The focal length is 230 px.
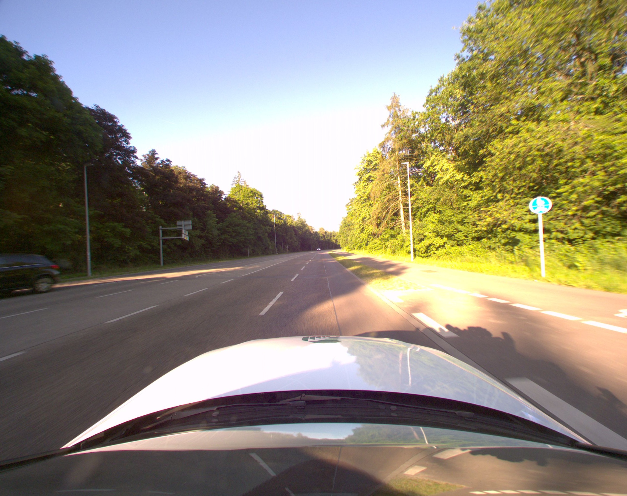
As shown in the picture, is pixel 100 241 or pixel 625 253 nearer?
pixel 625 253

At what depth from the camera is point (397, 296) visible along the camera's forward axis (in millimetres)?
7347

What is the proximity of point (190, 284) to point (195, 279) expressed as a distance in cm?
234

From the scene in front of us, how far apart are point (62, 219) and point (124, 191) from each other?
6154 mm

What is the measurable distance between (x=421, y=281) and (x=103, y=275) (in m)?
20.2

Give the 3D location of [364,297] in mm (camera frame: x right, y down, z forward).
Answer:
(1488, 1571, 7420)

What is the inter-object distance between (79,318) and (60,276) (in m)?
7.37

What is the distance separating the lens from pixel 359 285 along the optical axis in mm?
9818

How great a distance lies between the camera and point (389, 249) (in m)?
30.6

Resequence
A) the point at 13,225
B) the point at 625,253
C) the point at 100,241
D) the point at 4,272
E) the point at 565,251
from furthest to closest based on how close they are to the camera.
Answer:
1. the point at 100,241
2. the point at 13,225
3. the point at 565,251
4. the point at 4,272
5. the point at 625,253

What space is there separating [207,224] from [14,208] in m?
22.8

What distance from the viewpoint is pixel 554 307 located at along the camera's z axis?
5.12 m

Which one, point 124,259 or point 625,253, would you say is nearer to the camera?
point 625,253

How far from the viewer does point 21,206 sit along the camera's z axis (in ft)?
48.8

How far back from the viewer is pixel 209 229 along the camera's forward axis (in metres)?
37.4

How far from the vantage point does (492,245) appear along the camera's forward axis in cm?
1355

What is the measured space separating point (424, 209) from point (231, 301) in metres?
27.9

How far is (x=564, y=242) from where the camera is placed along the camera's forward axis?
12.5 metres

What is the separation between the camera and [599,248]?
966cm

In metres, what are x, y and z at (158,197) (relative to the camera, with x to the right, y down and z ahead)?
(-20.26, -6.17, 29.82)

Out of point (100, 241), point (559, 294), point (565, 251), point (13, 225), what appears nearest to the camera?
point (559, 294)

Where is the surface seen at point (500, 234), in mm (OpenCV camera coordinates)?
(10154, -643, 13060)
